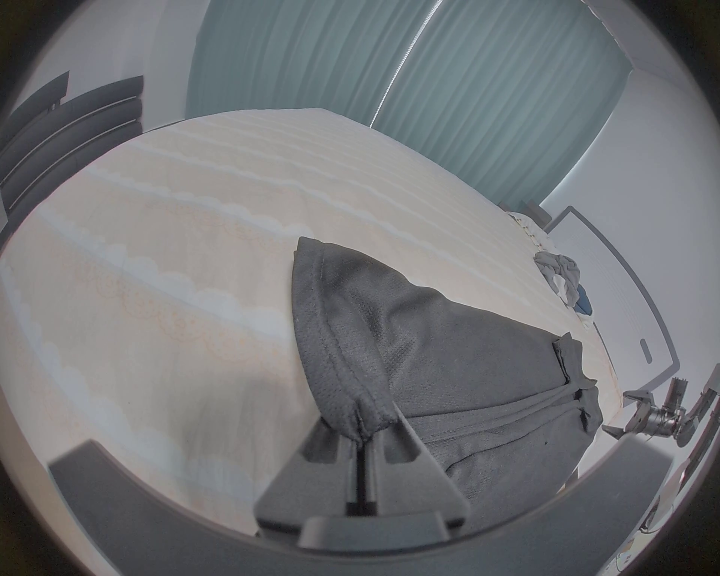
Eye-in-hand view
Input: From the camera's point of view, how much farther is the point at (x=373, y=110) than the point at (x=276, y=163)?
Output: About 0.84 metres
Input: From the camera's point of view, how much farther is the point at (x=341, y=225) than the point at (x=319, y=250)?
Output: About 0.05 metres
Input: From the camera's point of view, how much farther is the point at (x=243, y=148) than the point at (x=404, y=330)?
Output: About 0.08 metres
